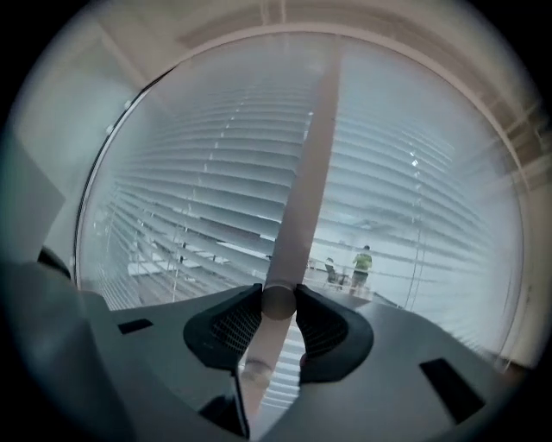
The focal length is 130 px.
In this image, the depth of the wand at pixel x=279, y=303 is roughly 10 cm.
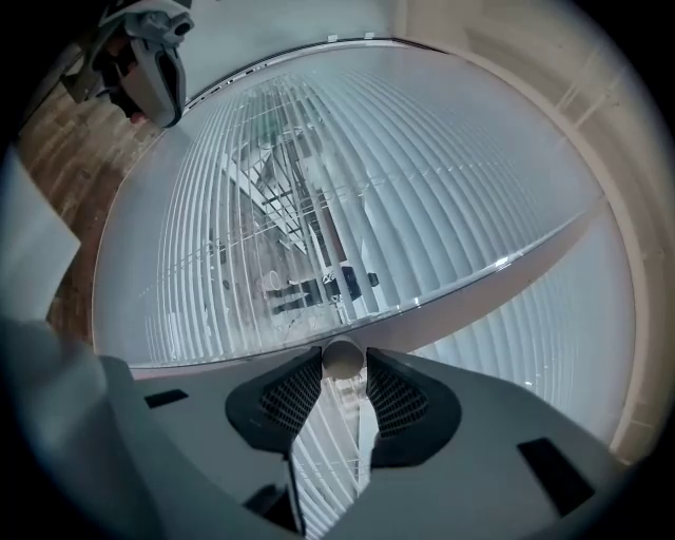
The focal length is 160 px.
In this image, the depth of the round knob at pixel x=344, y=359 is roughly 10 cm.
